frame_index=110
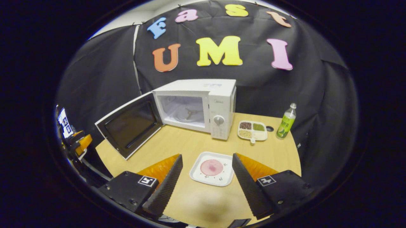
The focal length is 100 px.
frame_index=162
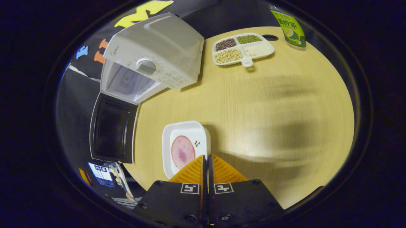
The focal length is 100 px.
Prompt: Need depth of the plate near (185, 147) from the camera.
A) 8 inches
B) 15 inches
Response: A)

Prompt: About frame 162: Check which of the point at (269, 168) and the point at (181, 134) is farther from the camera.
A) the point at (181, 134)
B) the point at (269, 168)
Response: A)

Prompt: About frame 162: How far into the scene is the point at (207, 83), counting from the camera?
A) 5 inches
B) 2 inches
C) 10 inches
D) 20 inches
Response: C)

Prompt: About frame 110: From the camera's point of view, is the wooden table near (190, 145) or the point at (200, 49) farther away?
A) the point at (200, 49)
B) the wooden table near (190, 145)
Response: A)

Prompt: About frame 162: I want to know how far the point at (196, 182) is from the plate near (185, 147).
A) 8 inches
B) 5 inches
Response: B)

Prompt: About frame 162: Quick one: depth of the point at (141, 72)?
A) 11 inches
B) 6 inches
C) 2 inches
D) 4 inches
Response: B)

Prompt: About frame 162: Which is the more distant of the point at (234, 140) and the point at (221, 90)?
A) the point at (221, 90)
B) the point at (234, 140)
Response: A)

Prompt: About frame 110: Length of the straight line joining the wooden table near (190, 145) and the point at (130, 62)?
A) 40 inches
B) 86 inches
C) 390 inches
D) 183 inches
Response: A)

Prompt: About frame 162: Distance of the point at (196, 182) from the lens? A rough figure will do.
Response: 4 inches

